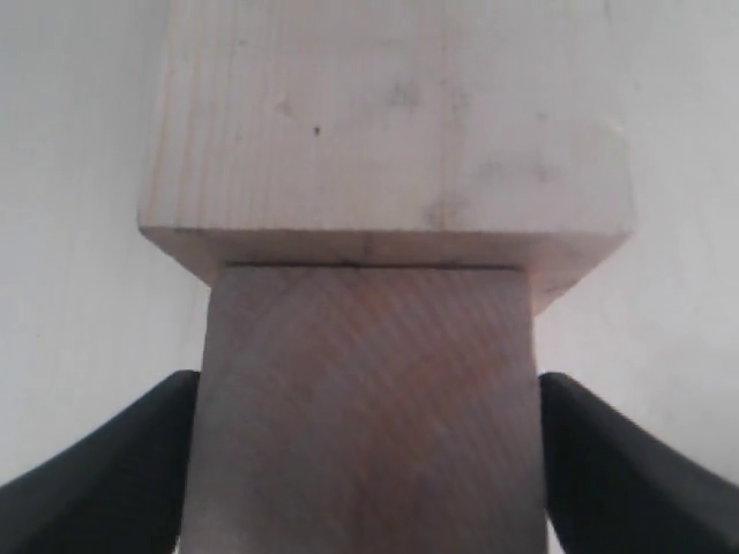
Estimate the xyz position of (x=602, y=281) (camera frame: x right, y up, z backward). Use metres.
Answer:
(0.067, -0.008, -0.163)

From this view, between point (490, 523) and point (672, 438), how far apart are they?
88 mm

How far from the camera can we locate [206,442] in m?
0.092

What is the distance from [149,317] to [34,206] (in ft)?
0.191

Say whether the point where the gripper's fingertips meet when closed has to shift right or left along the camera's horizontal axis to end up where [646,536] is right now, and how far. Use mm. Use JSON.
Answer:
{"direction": "right", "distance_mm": 38}

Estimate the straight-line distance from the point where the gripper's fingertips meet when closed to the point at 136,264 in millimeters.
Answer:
95

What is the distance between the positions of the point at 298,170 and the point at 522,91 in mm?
39

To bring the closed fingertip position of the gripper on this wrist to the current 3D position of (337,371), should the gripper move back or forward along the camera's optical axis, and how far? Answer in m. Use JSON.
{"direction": "back", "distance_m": 0.027}

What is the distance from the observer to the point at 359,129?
0.302 ft

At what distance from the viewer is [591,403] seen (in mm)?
102

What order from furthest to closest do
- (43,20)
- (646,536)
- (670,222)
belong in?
(43,20)
(670,222)
(646,536)

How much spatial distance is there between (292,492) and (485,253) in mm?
49

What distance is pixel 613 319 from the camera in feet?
0.525

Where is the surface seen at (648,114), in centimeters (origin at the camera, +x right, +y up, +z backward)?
(8.7, 4.3, -17.8)

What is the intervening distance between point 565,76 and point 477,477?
0.066 metres

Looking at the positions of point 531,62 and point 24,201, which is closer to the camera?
point 531,62

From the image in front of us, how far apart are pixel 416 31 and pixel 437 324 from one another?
0.050 meters

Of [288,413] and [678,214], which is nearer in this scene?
[288,413]

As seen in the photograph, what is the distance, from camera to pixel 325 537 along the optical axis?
0.087m

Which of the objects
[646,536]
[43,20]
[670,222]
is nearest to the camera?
[646,536]

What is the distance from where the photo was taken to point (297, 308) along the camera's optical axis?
96mm

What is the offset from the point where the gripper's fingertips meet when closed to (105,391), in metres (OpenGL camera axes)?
(-0.075, -0.008, -0.045)

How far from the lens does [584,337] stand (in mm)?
159

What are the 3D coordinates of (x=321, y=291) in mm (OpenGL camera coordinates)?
(-8, -6, -96)

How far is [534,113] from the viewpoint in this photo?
92mm

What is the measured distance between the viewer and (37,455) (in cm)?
16.3

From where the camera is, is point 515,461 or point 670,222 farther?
point 670,222
